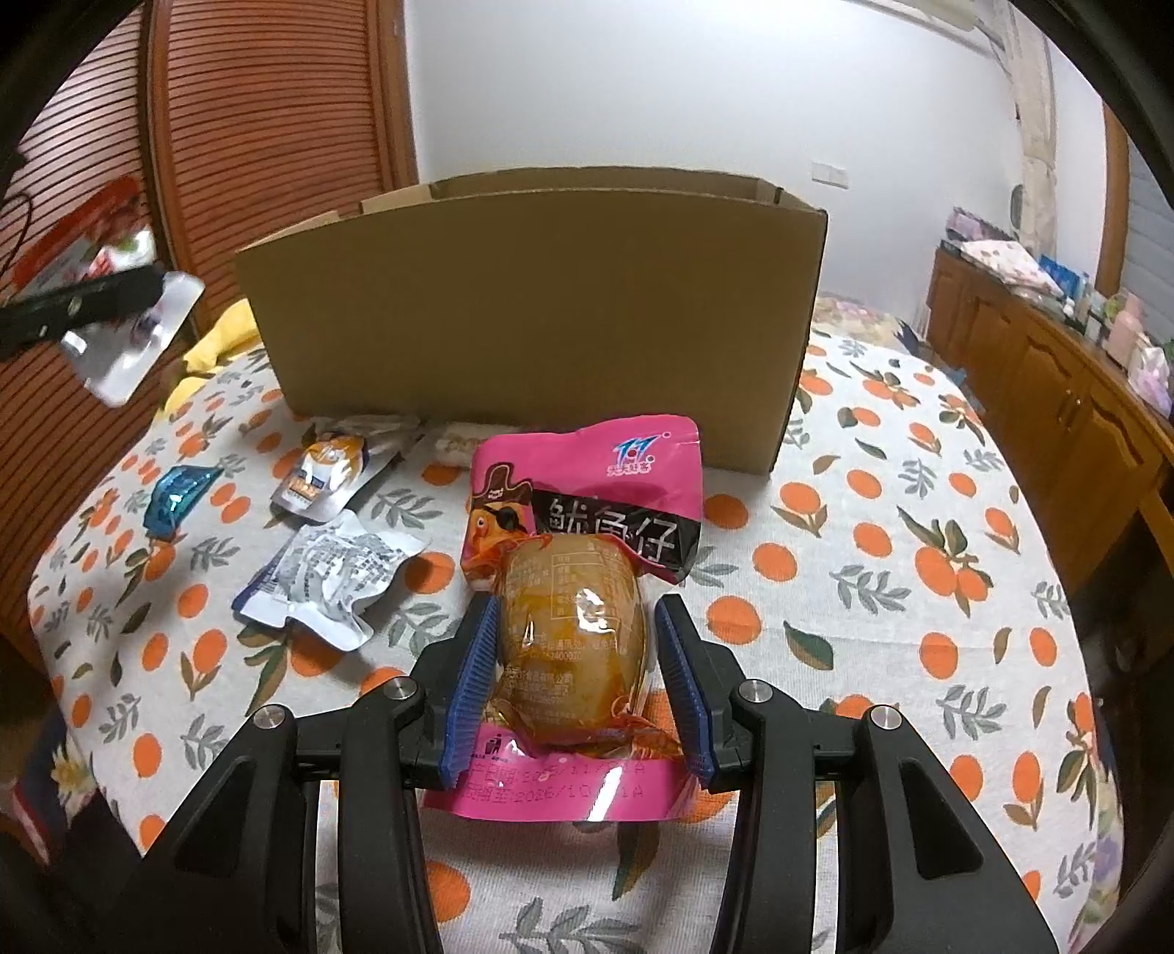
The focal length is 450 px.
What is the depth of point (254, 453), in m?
0.237
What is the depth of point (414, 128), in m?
1.614
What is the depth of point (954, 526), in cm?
16.6
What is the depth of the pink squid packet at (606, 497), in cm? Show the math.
Real size: about 6.6 cm
Edge pixels: (471, 497), (702, 498)
Size in pixels = sqrt((702 - 471)^2 + (498 - 497)^2) = 231 px
Depth = focal length * real size / size in pixels = 450 * 6.6 / 231 = 12.9 cm
